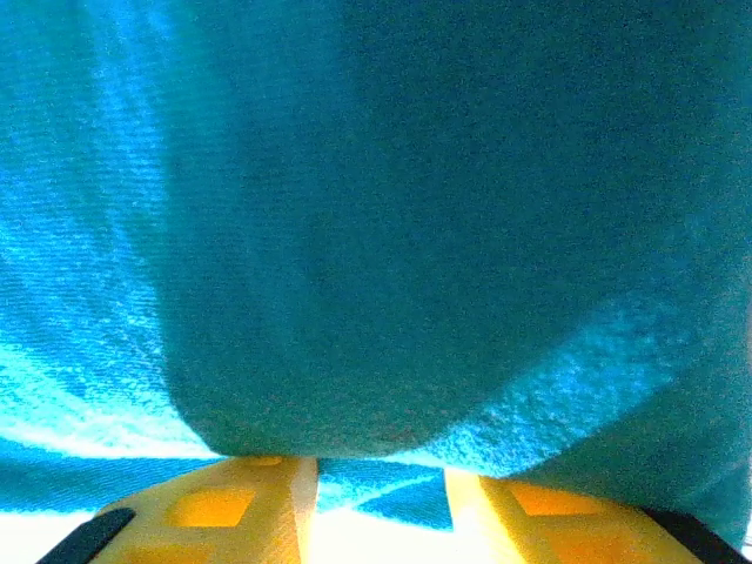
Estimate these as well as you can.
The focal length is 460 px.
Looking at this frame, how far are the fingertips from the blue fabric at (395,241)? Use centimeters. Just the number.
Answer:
5.4
